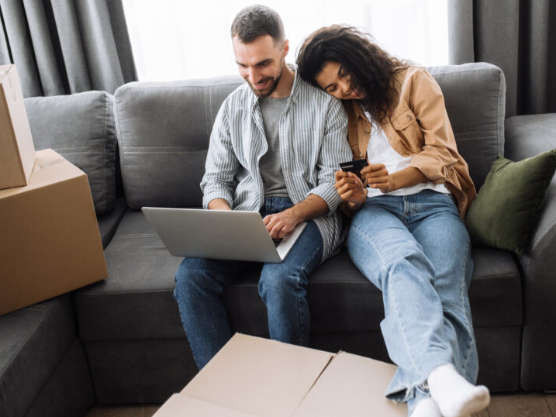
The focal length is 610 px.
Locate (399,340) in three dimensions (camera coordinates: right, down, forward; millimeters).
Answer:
(251, 273, 1243)

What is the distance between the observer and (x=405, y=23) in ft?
7.95

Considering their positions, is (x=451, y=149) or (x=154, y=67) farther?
(x=154, y=67)

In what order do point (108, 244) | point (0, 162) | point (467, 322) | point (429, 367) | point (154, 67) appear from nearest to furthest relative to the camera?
point (429, 367), point (467, 322), point (0, 162), point (108, 244), point (154, 67)

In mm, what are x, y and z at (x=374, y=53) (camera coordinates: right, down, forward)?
(292, -466, 1806)

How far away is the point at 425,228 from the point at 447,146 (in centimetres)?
28

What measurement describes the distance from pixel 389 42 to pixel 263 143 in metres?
0.93

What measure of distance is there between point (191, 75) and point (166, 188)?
0.69 metres

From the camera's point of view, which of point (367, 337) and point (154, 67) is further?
point (154, 67)

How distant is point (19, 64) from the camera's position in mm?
2566

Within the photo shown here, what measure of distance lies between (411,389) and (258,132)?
3.27ft

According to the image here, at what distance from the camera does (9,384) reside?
1493 millimetres

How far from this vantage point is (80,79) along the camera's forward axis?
2552mm

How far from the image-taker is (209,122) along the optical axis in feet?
6.95

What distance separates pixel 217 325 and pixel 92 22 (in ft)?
4.81

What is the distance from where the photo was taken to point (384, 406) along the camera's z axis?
1.08 m

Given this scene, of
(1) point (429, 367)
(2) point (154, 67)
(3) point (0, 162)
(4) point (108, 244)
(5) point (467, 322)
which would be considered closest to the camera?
(1) point (429, 367)

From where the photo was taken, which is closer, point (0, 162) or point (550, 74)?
point (0, 162)

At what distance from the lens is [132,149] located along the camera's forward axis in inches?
87.0

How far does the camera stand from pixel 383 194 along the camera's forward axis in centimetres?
177

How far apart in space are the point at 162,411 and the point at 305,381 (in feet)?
0.87

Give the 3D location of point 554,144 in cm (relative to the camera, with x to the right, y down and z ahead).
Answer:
(88, -20, 186)

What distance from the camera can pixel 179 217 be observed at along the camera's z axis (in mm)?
1550
